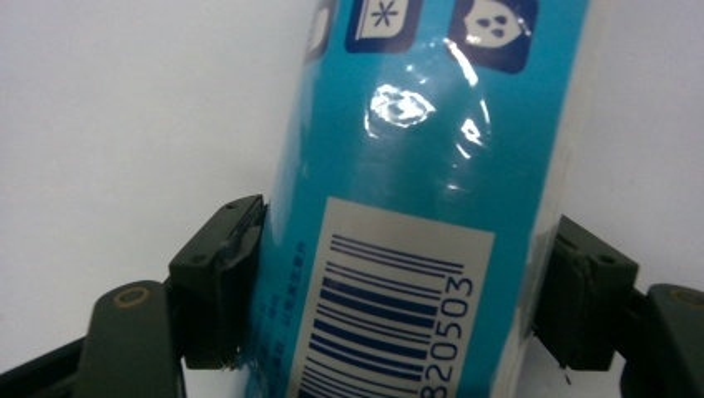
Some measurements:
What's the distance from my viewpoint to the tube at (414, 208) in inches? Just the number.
2.4

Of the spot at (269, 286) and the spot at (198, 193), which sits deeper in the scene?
spot at (198, 193)

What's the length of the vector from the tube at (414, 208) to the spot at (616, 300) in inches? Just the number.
1.6

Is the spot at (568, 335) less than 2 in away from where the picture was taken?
no

